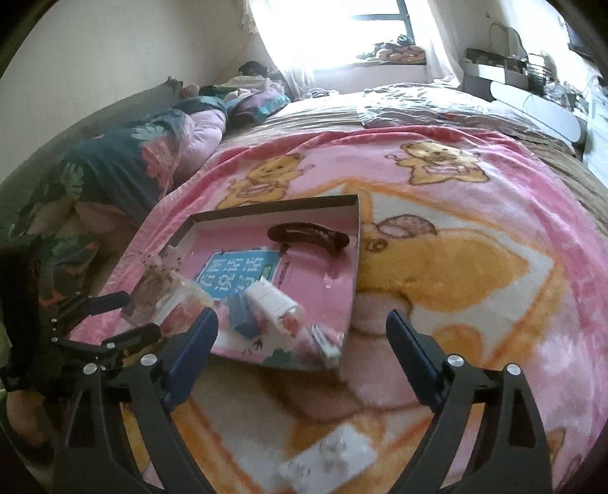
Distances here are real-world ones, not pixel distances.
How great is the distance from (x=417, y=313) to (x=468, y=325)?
0.175ft

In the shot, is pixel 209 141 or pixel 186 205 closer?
pixel 186 205

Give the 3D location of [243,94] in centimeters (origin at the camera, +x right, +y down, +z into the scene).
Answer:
(-48.2, -126.7, 156.0)

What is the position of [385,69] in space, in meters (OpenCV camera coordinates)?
(0.920, -1.975, 1.862)

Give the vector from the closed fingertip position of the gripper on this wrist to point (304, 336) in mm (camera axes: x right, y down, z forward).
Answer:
(1, 30, 42)

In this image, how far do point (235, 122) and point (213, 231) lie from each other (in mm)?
971

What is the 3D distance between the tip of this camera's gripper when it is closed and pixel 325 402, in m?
0.095

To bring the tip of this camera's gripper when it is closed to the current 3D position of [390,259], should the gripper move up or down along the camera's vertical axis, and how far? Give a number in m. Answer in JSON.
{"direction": "up", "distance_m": 0.025}

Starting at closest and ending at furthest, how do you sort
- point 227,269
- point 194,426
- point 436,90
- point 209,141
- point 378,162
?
point 194,426 < point 227,269 < point 378,162 < point 209,141 < point 436,90

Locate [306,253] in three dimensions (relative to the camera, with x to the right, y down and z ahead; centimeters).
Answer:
(0.5, 0.4, 29.1)

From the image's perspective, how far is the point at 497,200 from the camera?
26.3 centimetres

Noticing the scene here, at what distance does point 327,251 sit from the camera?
0.283 metres

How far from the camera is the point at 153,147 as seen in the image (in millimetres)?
478

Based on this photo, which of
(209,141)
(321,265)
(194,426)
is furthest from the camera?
(209,141)

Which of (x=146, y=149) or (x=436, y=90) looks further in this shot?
(x=436, y=90)

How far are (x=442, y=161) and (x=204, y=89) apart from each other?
209.8cm

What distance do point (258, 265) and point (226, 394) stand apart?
0.538 ft

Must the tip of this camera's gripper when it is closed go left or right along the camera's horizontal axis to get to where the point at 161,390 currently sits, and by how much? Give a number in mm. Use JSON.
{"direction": "left", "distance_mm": 49}

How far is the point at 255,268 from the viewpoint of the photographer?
0.290 metres

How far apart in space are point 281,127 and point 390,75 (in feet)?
6.622

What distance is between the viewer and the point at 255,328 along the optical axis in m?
0.213

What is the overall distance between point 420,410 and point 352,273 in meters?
0.157

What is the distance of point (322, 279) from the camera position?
253 mm

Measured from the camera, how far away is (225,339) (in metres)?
0.226

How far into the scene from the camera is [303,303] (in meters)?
0.236

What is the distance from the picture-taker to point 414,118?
55.9 centimetres

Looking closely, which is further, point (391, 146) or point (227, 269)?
point (391, 146)
